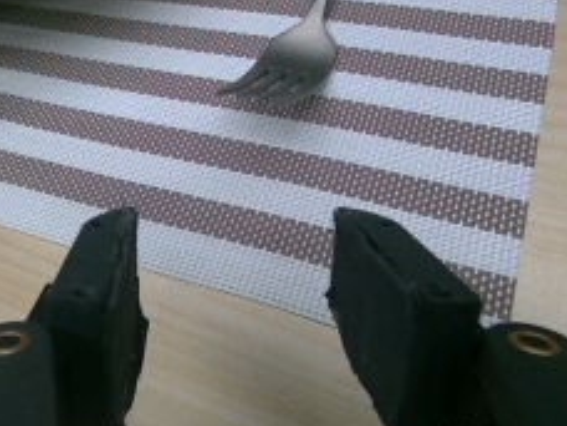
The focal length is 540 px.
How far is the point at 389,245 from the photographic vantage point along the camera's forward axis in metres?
0.085

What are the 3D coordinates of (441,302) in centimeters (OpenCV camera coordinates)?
(1.9, 1.1, 7.3)

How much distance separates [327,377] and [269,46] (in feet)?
0.359

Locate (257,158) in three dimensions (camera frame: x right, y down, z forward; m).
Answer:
(-0.008, -0.017, 0.165)

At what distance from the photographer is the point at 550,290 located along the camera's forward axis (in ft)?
0.471

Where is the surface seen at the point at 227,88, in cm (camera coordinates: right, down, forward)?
(-1.6, -3.6, 15.5)

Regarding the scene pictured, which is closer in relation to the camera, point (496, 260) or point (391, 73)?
point (496, 260)

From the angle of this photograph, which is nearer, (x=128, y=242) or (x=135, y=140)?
(x=128, y=242)

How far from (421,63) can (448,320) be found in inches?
4.96

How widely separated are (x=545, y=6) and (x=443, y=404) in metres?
0.159

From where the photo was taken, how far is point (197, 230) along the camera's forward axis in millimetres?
154

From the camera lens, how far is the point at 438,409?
3.02 inches

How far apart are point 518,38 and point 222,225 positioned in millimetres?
111

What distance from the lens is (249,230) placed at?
153 millimetres

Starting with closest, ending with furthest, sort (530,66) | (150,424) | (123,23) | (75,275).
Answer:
(75,275) → (150,424) → (530,66) → (123,23)

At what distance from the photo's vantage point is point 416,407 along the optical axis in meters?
0.076

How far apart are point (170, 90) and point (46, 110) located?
0.148ft

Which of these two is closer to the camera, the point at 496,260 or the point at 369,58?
the point at 496,260

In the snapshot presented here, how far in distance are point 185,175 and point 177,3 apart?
8.0 cm

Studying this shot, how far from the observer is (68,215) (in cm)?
15.7

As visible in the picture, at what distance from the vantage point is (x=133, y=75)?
0.185m

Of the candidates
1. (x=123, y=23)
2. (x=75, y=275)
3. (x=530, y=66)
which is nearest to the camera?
(x=75, y=275)

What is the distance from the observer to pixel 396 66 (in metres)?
0.181
